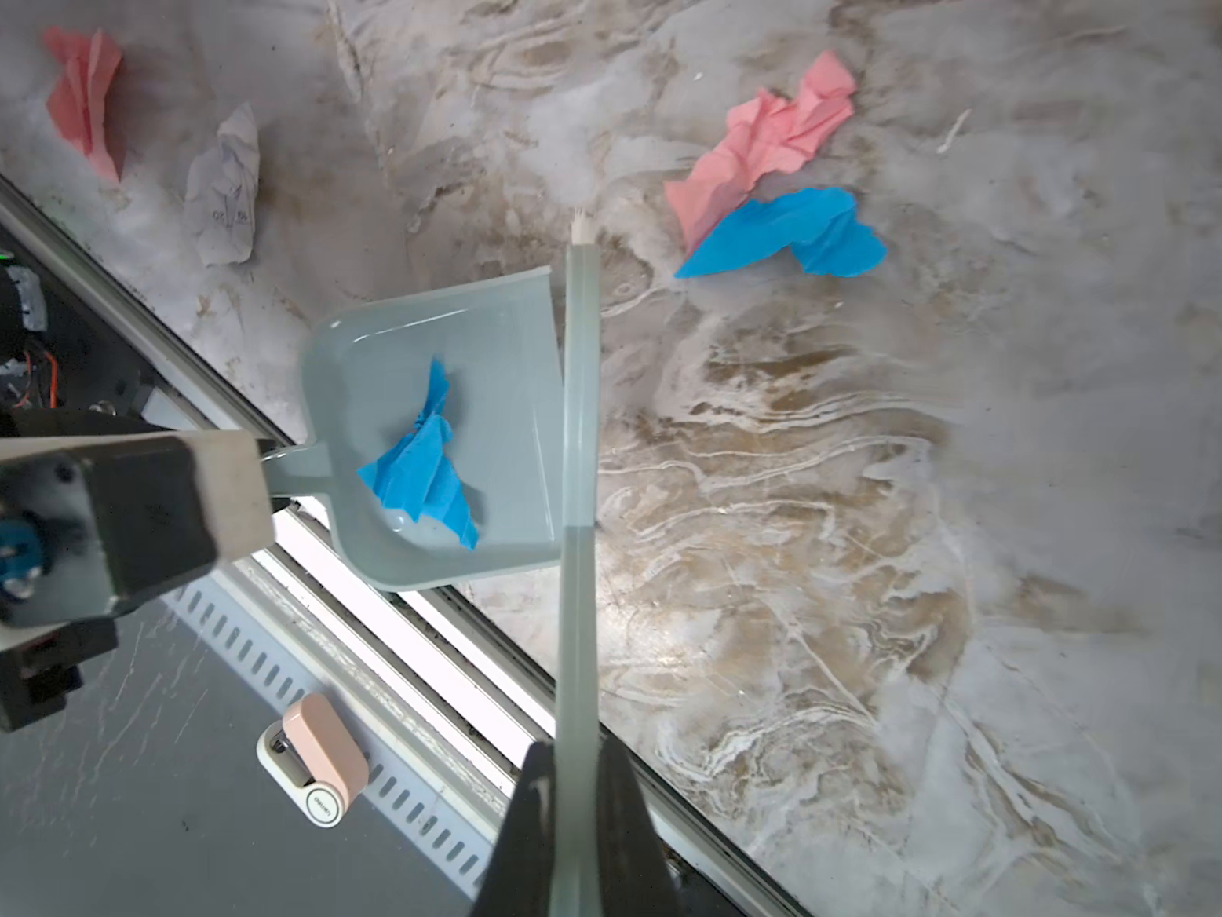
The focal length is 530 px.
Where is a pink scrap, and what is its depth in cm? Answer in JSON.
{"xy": [778, 132], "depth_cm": 22.9}
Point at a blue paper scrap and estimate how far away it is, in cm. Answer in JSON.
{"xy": [411, 479], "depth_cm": 24.2}
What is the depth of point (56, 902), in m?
0.41
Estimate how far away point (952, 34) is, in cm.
21.9
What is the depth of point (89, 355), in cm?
31.8
